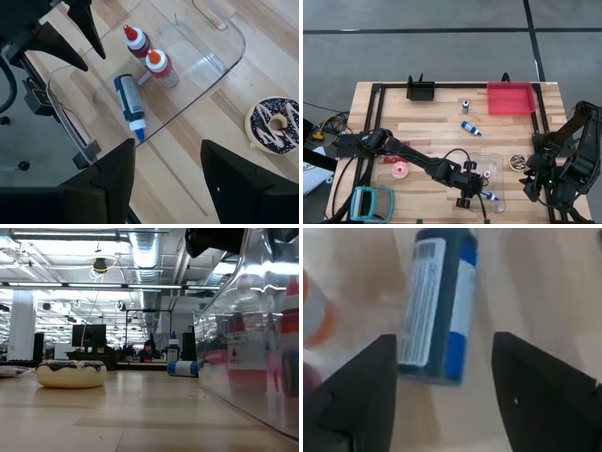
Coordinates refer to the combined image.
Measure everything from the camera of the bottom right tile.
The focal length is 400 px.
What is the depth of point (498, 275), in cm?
24.0
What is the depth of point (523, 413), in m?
0.084
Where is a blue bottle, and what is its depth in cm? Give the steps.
Pixel: (438, 308)
Edges: (411, 271), (476, 280)
Apparent span = √((476 − 411)² + (280 − 271)²) = 66 px
Real span ≈ 3.3 cm
Distance = focal length × real span / apparent span = 400 × 3.3 / 66 = 20.0 cm
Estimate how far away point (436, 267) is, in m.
0.199
